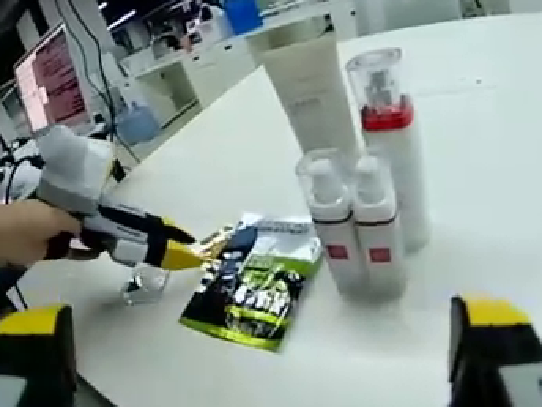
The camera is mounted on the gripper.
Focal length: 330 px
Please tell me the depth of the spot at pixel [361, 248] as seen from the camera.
approx. 22.1 centimetres
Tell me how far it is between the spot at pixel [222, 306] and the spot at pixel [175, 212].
approx. 22.7 centimetres
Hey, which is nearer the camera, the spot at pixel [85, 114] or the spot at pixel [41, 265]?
the spot at pixel [41, 265]
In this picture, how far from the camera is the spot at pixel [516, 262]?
approx. 20.8 centimetres
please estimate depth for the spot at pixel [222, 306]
approx. 29.4 centimetres
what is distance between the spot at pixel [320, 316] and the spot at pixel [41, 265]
approx. 50.9 centimetres
